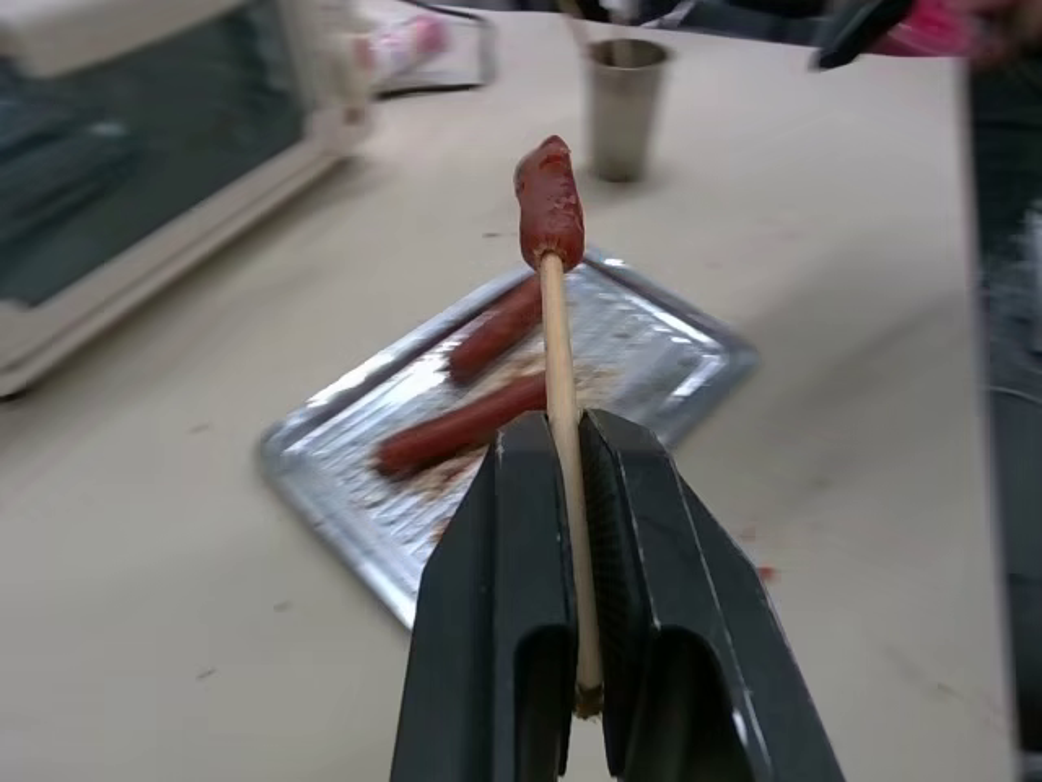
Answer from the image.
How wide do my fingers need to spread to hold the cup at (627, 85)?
Around 0.047 m, I'd say.

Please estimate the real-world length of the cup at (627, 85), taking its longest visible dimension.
Probably 0.097 m.

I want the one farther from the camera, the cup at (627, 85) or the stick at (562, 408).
Farther: the cup

